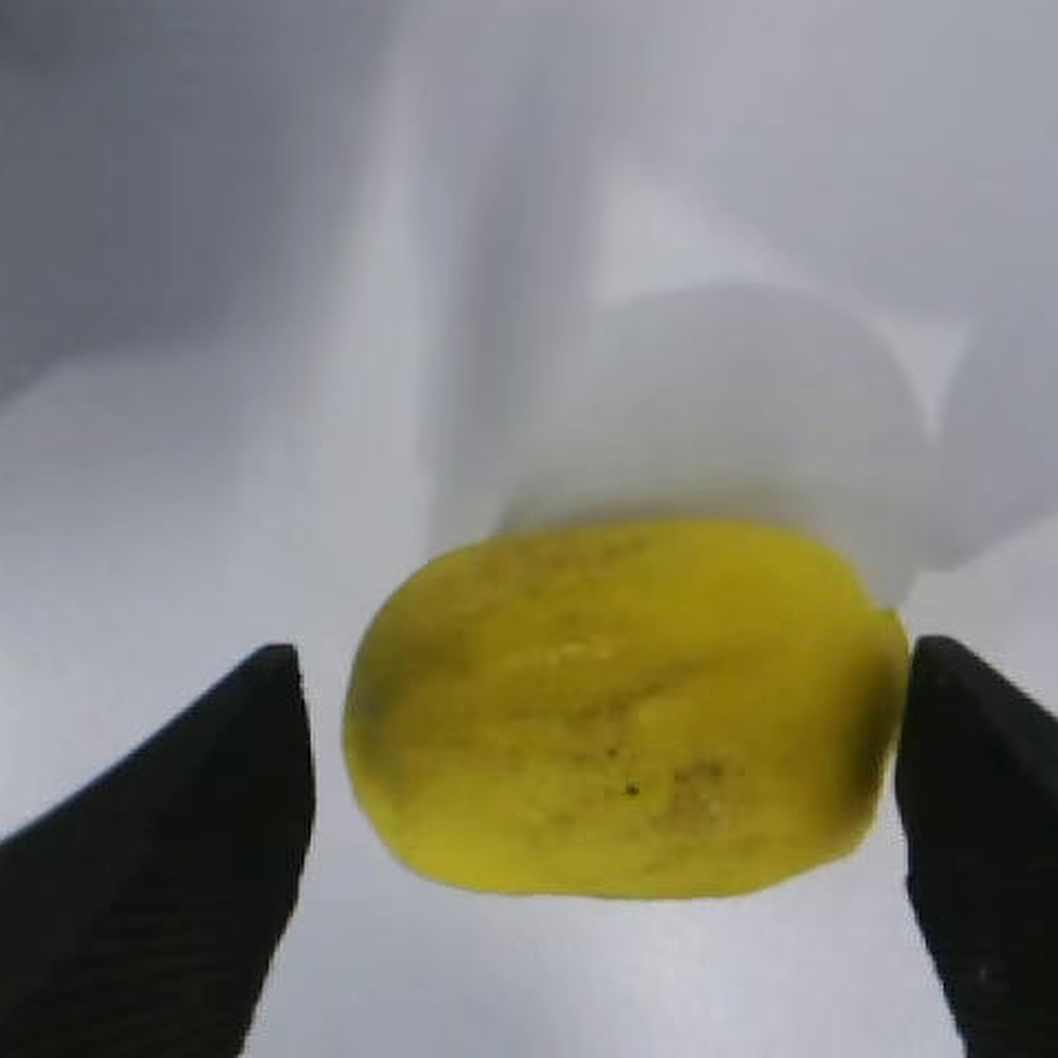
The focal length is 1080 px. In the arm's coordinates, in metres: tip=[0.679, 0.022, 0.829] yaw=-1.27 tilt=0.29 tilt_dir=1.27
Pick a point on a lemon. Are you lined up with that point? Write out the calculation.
Lemon: at (679, 772)
Where the gripper would land: (665, 579)
Gap right in the picture ≈ 0.010 m
Gap up in the picture ≈ -0.002 m
Picture right, in the arm's axes = (cos(yaw), sin(yaw)) = (cos(-1.27), sin(-1.27)) = (0.296, -0.955)
Picture up, in the arm's axes = (-sin(yaw), cos(yaw)) = (0.955, 0.296)
Move = gap right * picture right + gap up * picture up = 0.010 * (0.296, -0.955) + (-0.002) * (0.955, 0.296) = (0.001, -0.010) m
New position = tip + move = (0.679, 0.022) + (0.001, -0.010) = (0.680, 0.012) m
Distance to move = sqrt(0.001^2 + (-0.010)^2) = 0.010 m
Lined up (within 0.02 m)? 0.010 < 0.02, so yes
